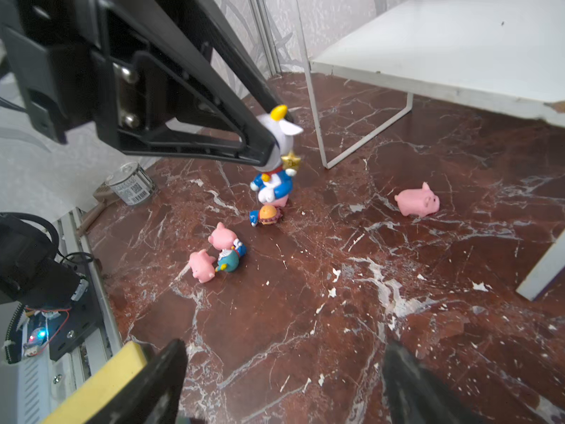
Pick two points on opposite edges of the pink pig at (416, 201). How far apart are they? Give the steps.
Real size ~ 3.4 cm
Edges: (412, 189), (423, 216)
Apparent size = sqrt((423 - 412)**2 + (216 - 189)**2) = 29 px
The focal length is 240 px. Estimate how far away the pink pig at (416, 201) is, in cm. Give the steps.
Distance from the camera = focal length * real size / apparent size = 240 * 3.4 / 29 = 28.1 cm
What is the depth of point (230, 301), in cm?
30.9
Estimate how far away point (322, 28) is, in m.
0.654
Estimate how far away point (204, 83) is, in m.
0.103
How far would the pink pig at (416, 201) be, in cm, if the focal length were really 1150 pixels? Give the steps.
Distance from the camera = focal length * real size / apparent size = 1150 * 3.4 / 29 = 134.8 cm
